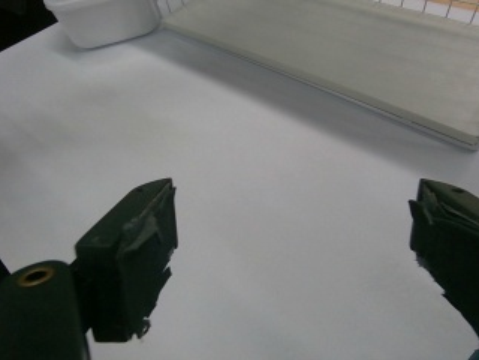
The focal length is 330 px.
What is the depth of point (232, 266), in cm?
23.1
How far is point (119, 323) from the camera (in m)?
0.07
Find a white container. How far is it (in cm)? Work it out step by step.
Location: (99, 23)
Edges: (62, 24), (157, 24)
Apparent span = 157 − 62 = 95 px
Real span ≈ 11.2 cm
Depth = focal length × real span / apparent span = 330 × 11.2 / 95 = 38.9 cm
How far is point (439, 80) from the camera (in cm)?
29.5
